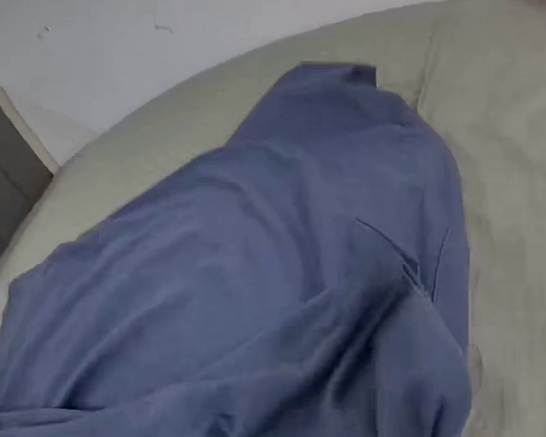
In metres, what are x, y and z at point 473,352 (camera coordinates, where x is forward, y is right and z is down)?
(0.146, 0.093, 0.061)

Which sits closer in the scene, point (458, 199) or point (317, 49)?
point (458, 199)

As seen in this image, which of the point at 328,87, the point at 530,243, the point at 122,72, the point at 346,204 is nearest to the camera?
the point at 530,243

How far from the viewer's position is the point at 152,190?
43.9 cm

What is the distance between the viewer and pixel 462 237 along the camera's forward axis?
0.647ft

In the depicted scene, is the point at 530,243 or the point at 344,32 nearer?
the point at 530,243

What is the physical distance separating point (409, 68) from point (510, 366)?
0.399 m

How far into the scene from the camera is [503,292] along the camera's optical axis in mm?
161

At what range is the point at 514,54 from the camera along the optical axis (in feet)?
1.244

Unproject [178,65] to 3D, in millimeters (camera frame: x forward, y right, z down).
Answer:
(969, -274, -416)

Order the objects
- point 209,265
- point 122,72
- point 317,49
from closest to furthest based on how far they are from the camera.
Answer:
point 209,265 < point 317,49 < point 122,72

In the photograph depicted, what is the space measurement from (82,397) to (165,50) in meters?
0.911

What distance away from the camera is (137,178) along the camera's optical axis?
545 millimetres

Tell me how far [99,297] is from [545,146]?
1.332ft

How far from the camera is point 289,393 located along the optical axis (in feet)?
0.556

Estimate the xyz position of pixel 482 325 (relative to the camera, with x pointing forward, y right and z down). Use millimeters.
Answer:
(154, 102, 50)

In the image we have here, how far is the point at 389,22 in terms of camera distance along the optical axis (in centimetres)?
66.4

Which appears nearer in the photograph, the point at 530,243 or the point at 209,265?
the point at 530,243

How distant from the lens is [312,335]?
7.41 inches

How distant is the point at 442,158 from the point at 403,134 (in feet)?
0.161

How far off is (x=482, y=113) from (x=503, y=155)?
0.242 ft

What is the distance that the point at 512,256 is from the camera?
174 mm

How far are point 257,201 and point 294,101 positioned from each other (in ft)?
0.414
